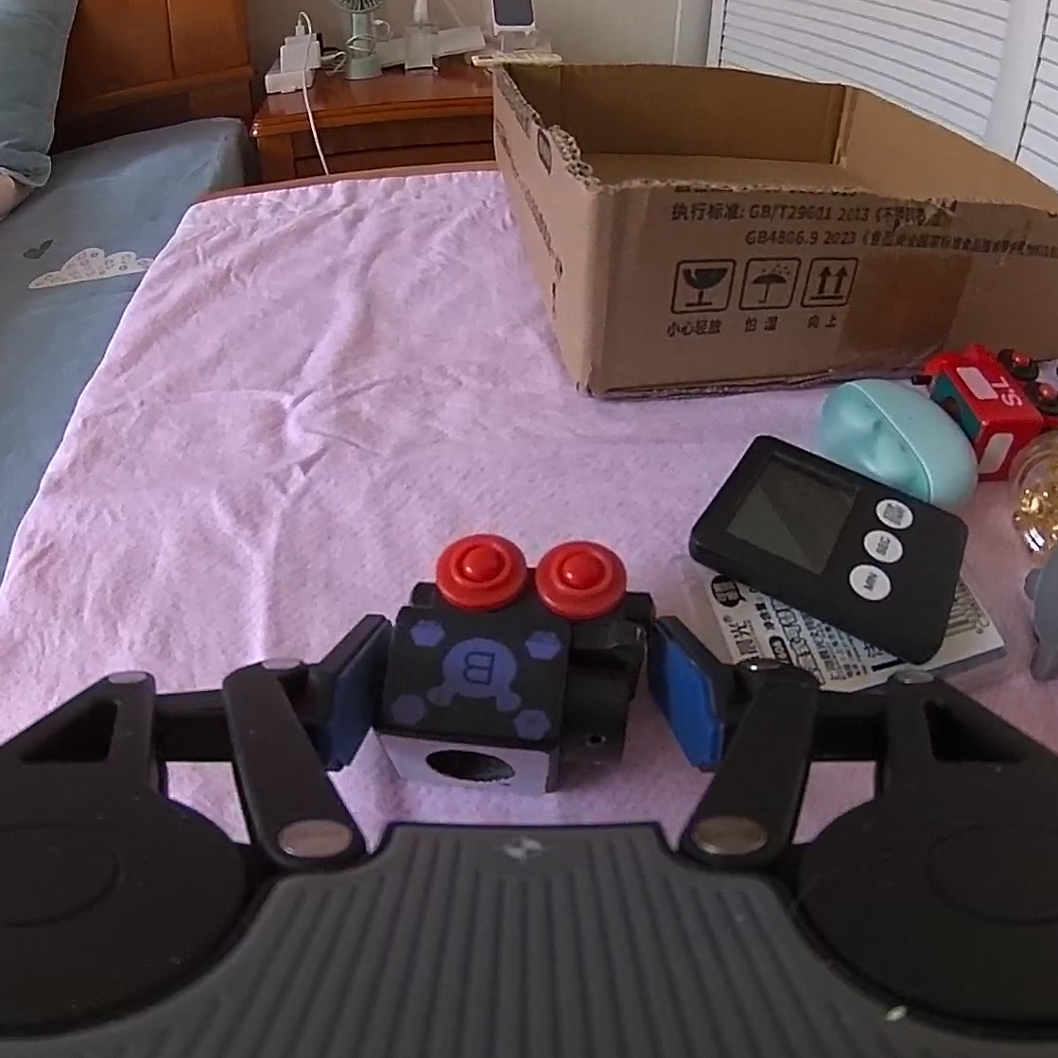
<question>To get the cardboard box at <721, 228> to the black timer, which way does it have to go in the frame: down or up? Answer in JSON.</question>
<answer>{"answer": "down"}</answer>
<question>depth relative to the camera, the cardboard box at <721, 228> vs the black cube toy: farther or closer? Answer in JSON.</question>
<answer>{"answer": "farther"}</answer>
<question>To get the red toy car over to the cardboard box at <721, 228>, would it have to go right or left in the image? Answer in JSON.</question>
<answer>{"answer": "left"}</answer>
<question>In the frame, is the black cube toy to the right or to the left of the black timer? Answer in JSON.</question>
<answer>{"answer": "left"}</answer>
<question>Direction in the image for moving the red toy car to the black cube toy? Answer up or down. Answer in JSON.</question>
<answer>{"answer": "down"}</answer>
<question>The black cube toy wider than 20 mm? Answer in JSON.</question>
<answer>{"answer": true}</answer>
